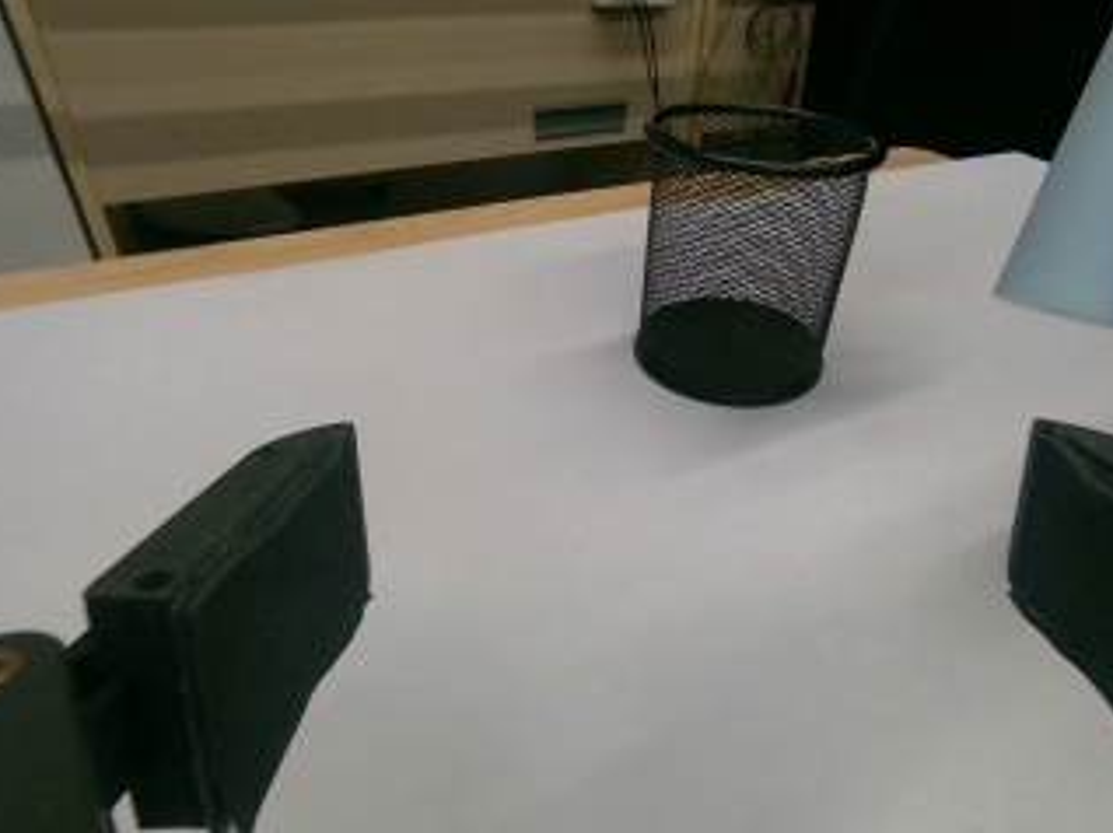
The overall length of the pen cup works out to 4.9 inches.
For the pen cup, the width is 2.9 inches.
